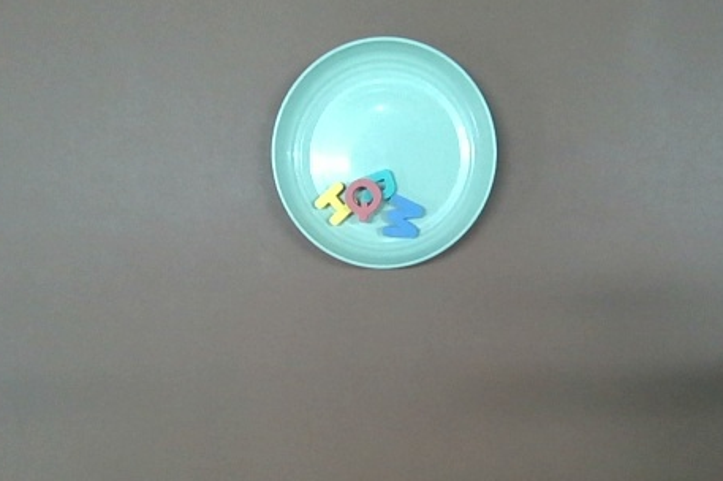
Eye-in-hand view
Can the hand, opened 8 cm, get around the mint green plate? nope
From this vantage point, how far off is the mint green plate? 53.5 cm
